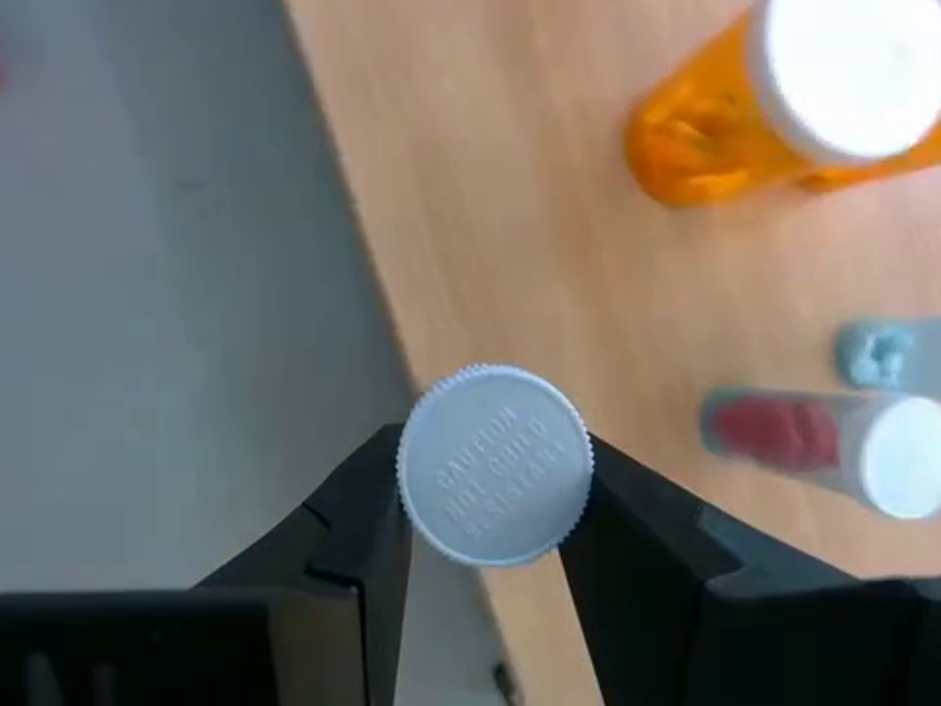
### With fingers that open to 1.3 cm, is the white cap at 493,461 too wide for the gripper to close around it? Return JSON.
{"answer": true}

### Compared to the orange bottle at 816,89, is the white cap at 493,461 more to the left or to the right in this photo? Return JSON.
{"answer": "left"}

### Judging by depth from the camera, is the orange bottle farther or closer than the white cap at 493,461? Return JSON.
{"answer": "farther"}

### To bring the white cap at 493,461 over to the orange bottle, does the robot need to move it down or up in the image? Return JSON.
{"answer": "up"}

